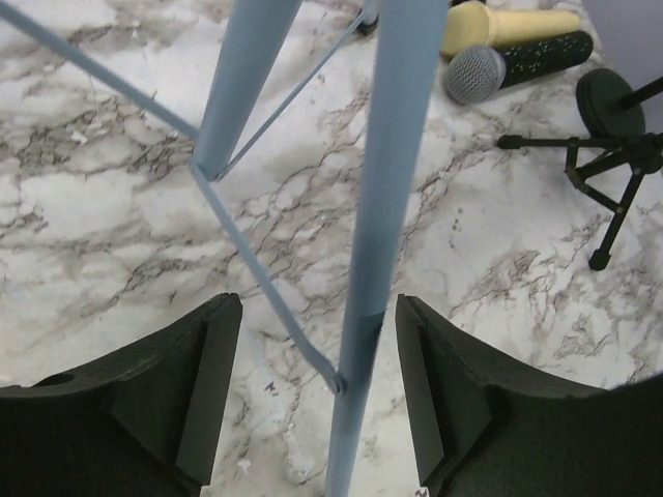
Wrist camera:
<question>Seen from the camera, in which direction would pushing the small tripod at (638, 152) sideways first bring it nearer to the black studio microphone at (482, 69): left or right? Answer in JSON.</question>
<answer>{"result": "left"}</answer>
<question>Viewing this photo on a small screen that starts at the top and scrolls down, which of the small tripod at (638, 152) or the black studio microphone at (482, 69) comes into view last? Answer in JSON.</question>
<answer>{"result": "the small tripod"}</answer>
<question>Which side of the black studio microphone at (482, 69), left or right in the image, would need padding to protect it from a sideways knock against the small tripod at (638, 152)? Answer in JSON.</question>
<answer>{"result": "right"}</answer>
